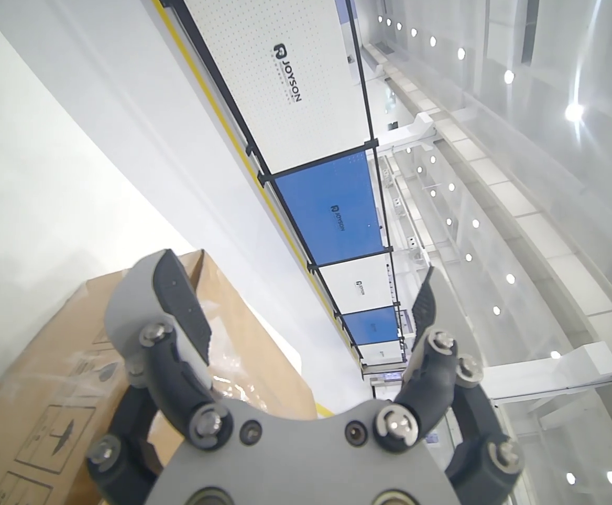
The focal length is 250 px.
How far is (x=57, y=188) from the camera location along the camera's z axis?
0.256 meters

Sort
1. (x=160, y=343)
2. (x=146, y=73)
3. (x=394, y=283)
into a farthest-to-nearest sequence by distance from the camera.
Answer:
(x=394, y=283), (x=146, y=73), (x=160, y=343)

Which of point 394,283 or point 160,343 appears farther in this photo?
point 394,283

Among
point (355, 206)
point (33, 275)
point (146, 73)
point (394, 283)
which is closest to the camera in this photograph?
point (33, 275)

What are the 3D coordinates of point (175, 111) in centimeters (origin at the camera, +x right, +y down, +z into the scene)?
(-76.3, -82.6, 143.4)

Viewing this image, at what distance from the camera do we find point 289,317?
8.133ft

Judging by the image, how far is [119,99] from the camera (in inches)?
42.06

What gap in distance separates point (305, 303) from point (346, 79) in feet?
7.385

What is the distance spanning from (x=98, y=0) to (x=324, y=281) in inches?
130.39

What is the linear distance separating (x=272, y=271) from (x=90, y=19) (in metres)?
1.895

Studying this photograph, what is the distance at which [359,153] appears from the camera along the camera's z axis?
229.7 cm

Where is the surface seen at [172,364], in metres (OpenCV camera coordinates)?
(-0.037, 0.031, 0.066)

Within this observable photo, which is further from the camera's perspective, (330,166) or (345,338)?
(345,338)

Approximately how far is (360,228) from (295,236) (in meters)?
0.790

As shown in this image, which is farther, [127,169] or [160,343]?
[127,169]

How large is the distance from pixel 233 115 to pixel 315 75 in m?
0.724

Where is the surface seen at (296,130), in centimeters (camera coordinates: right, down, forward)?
(-8.2, -104.6, 215.4)

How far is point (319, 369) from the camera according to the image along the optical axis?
9.863ft

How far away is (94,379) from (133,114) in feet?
4.607

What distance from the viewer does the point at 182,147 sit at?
1438 millimetres

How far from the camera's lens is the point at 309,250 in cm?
322.3

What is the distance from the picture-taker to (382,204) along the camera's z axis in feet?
8.928

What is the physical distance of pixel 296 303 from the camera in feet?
8.900
